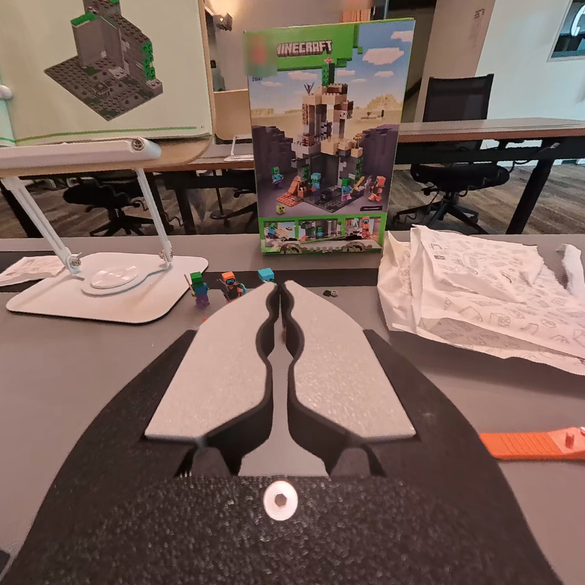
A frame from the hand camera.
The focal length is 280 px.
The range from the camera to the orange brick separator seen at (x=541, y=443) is 18.9 cm.
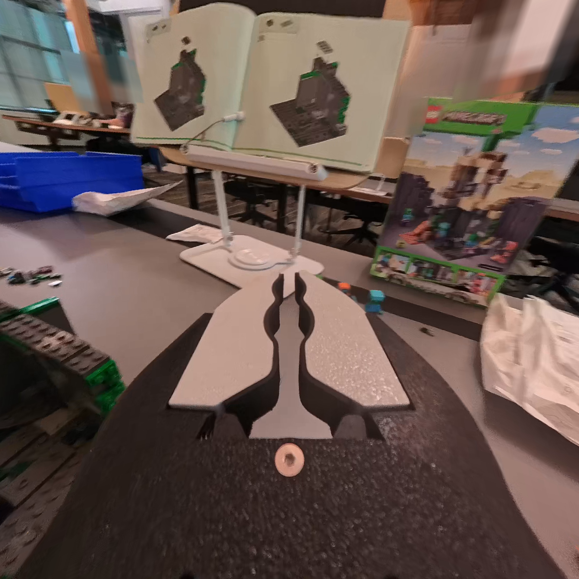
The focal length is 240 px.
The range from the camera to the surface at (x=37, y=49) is 470.7 cm.
